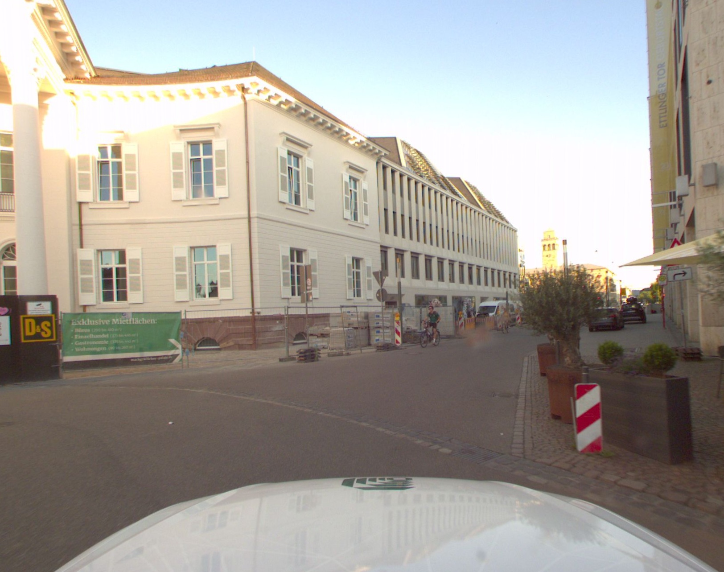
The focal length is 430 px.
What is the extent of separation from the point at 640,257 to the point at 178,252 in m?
19.9

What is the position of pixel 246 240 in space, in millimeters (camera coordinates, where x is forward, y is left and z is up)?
(21770, 5705, 2171)

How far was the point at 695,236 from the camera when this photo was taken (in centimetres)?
417

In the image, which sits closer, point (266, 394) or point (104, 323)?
point (266, 394)

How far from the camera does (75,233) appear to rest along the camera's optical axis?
21757mm

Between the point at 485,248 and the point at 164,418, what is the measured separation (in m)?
48.9

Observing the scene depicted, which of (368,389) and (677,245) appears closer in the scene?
(368,389)

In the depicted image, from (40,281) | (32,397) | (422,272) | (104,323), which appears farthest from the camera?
(422,272)

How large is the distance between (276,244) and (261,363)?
9026 millimetres

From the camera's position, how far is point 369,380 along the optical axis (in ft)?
33.5

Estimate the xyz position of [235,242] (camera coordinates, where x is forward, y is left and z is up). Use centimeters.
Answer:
(2182, 628, 210)

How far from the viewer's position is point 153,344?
1456 centimetres

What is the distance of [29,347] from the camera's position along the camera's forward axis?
12.7 m

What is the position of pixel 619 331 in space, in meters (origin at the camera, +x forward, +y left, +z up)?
(24.19, -14.66, -2.59)

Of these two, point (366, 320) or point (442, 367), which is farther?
point (366, 320)

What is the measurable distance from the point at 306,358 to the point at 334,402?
23.0 ft

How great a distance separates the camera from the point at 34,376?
12.7 metres

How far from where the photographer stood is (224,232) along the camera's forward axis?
72.0ft

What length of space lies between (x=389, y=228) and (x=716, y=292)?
1186 inches

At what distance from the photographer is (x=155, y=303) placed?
21.8 metres

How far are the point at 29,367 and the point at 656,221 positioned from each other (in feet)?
98.5

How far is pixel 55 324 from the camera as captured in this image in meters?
13.0

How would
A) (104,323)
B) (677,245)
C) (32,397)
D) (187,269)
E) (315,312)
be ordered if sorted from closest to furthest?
(32,397), (677,245), (104,323), (187,269), (315,312)
